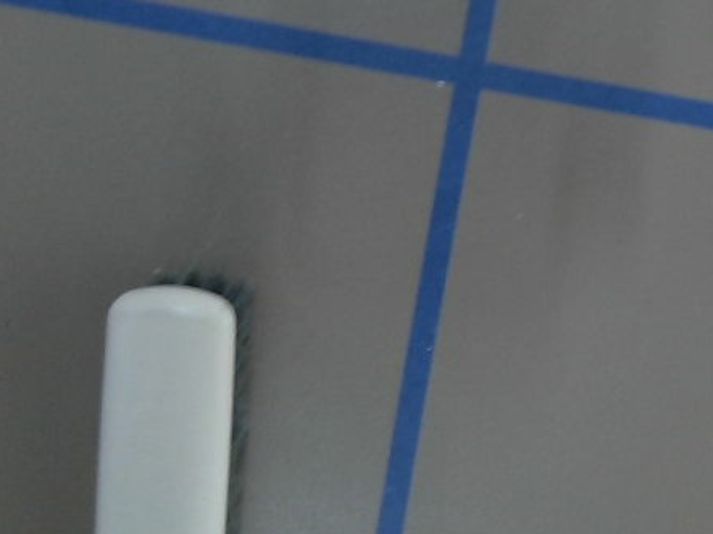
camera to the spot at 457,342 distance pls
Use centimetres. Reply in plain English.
Looking through the camera, the spot at 457,342 is about 27.9 centimeters away.
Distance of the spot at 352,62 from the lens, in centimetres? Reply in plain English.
Seen from the camera, the spot at 352,62 lies at a depth of 27.1 centimeters.
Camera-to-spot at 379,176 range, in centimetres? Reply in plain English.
Along the camera's viewing axis, the spot at 379,176 is 27.4 centimeters out.
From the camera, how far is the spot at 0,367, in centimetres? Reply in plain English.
Looking through the camera, the spot at 0,367 is about 27.6 centimeters away.
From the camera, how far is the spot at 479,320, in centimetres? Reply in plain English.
From the lens, the spot at 479,320 is about 27.8 centimeters away.
